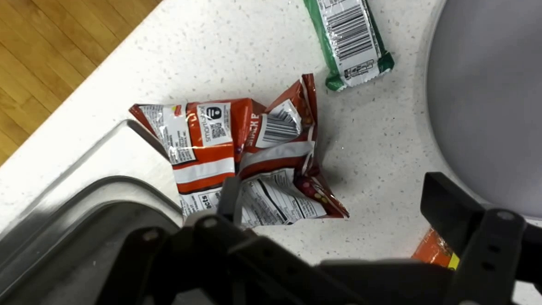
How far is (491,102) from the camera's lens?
277 millimetres

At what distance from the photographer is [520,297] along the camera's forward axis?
336 mm

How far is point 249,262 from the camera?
0.288ft

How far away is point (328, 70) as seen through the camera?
0.27 m

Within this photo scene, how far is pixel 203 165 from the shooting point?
23.4 cm

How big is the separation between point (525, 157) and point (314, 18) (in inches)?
8.57

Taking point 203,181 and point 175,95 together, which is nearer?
point 203,181

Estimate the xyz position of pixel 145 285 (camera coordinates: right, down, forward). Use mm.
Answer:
(-32, 34, 85)

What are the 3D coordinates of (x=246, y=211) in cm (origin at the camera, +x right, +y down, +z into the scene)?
(-1.8, 4.2, 23.8)

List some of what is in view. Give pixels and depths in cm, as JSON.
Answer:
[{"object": "red snack bag", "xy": [242, 157], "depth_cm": 23.1}]

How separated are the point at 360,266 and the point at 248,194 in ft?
0.51

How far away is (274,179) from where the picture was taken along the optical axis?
25.5 centimetres

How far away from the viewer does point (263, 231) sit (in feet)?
1.02

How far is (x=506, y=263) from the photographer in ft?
0.27

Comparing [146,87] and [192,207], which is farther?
[146,87]

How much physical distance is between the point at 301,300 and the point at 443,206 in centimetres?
9.2

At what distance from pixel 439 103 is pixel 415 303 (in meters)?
0.23

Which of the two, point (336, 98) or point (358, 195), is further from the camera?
point (358, 195)
